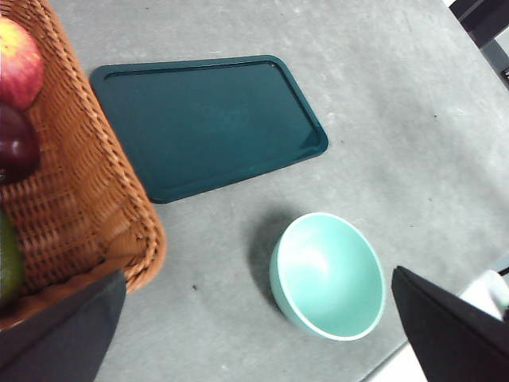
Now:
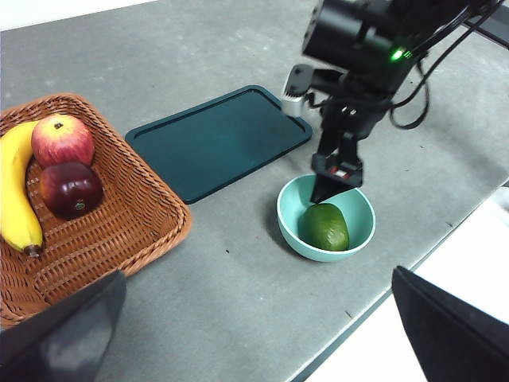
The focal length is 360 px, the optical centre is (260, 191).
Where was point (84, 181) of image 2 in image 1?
[13, 143]
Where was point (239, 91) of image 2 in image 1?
[257, 58]
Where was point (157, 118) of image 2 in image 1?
[143, 59]
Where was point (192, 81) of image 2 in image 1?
[200, 21]
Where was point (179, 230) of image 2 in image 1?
[145, 267]
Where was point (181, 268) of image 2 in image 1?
[127, 302]
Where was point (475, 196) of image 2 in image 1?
[467, 276]
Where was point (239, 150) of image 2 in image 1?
[240, 142]
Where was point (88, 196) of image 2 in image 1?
[14, 167]
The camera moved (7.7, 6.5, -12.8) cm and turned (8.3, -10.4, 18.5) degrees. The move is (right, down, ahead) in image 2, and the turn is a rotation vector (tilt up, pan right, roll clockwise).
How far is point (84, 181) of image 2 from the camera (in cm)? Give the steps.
Match in image 1: (13, 143)
Lens distortion: small
Without the rotation = (13, 143) rotated by (-8.3, 10.4, -18.5) degrees = (103, 260)
Disparity in y = 260 - 181 = 79 px
Pixels from centre = 260 - 191 = 69 px
Depth = (focal length × move down - pixels from centre × move ahead) / disparity = (360 × 6.5 - 69 × (-12.8)) / 79 = (2340 - (-883.2)) / 79 = 3223.2 / 79 = 40.8 cm
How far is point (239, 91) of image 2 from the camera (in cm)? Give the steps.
Match in image 1: (257, 58)
Lens distortion: small
Without the rotation = (257, 58) rotated by (-8.3, 10.4, -18.5) degrees = (288, 111)
Disparity in x = 288 - 239 = 49 px
Pixels from centre = 288 - 260 = 28 px
Depth = (focal length × move right - pixels from centre × move ahead) / disparity = (360 × 7.7 - 28 × (-12.8)) / 49 = (2772 - (-358.4)) / 49 = 3130.4 / 49 = 63.9 cm
